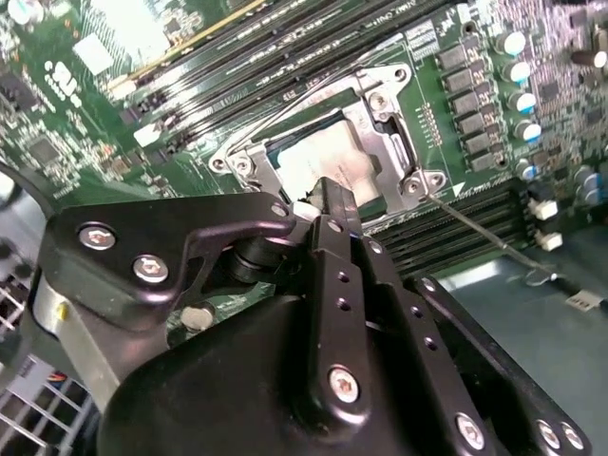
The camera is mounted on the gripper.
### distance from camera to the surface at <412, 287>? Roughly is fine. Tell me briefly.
The surface at <412, 287> sits about 12 centimeters away.

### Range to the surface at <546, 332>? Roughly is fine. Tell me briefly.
About 17 centimeters.

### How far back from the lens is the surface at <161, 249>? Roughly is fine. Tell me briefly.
The surface at <161, 249> sits about 8 centimeters away.

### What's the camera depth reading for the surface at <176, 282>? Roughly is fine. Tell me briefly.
The surface at <176, 282> sits about 7 centimeters away.

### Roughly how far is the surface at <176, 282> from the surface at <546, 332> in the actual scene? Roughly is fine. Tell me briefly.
The distance is about 17 centimeters.

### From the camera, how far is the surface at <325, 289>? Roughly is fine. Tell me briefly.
Depth: 9 centimeters.

